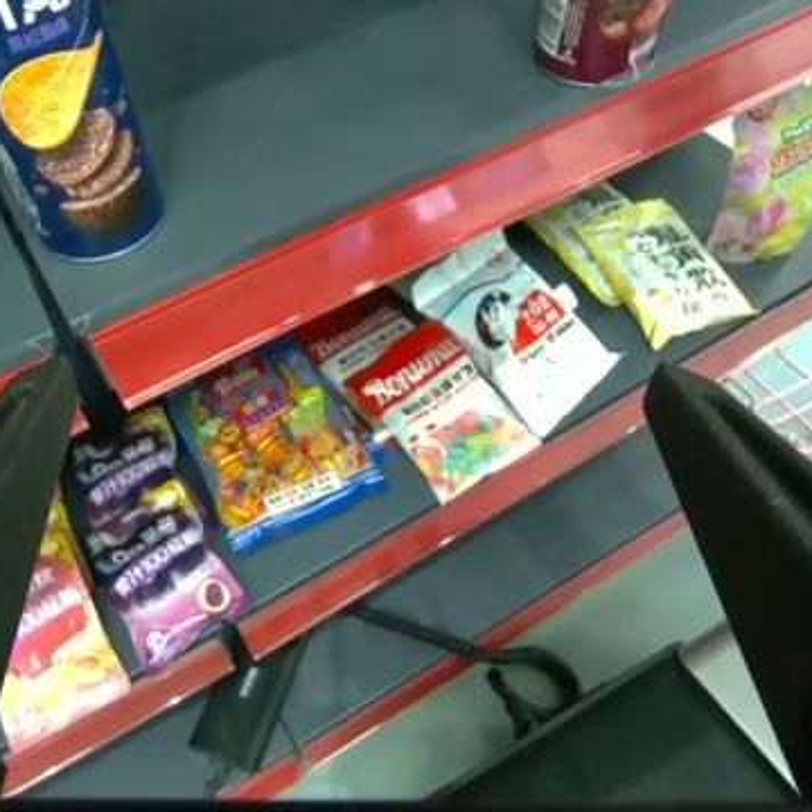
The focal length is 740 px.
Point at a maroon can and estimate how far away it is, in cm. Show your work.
Position in the image: (585, 57)
Edges: (537, 42), (655, 42)
Size in the image = 655 − 537 = 118 px
Physical size ≈ 6.1 cm
Depth = focal length × physical size / size in the image = 740 × 6.1 / 118 = 38.3 cm
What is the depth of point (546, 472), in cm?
78.0
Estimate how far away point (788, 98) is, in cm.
75.9
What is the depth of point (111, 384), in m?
0.348
